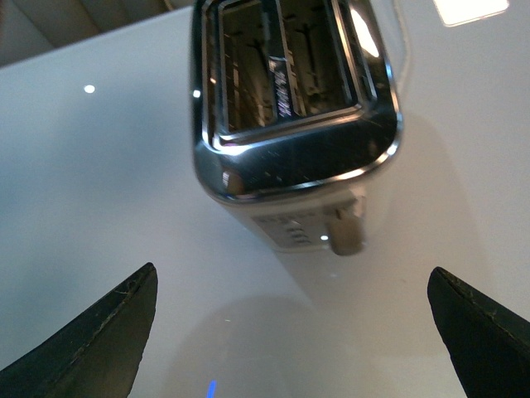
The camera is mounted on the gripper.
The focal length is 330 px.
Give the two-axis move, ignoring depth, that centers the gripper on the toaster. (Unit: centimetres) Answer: right: 1.4, then up: 0.2
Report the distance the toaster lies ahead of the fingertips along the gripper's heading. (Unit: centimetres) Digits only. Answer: 15.4
